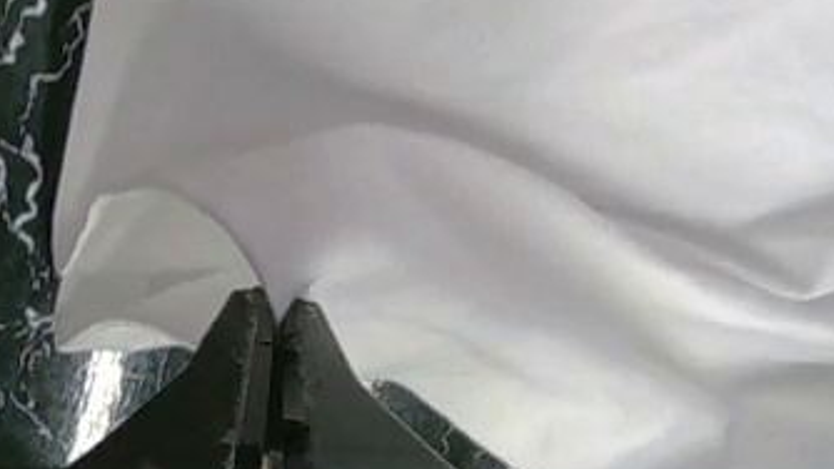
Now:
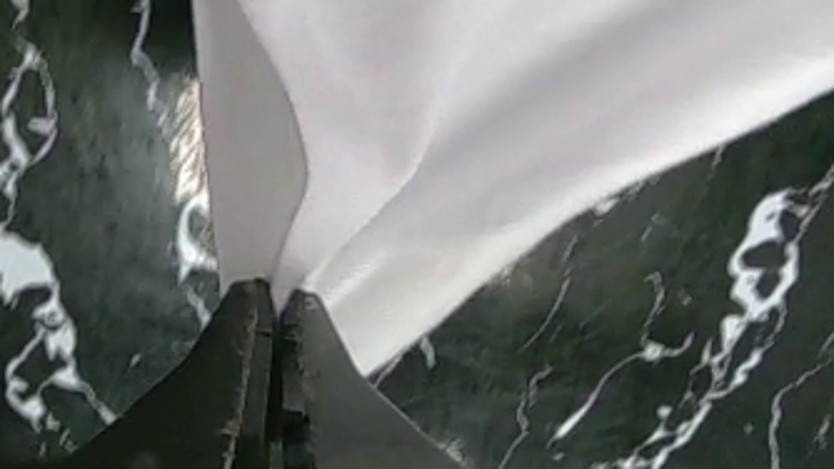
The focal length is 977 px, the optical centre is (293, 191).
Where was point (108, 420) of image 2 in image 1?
on the gripper
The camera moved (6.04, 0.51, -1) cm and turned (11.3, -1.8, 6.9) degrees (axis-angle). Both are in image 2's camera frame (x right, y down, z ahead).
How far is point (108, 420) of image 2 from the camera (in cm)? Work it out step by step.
Match in image 1: it moves with the camera, so can't triangulate
Depth ≈ 9.1 cm
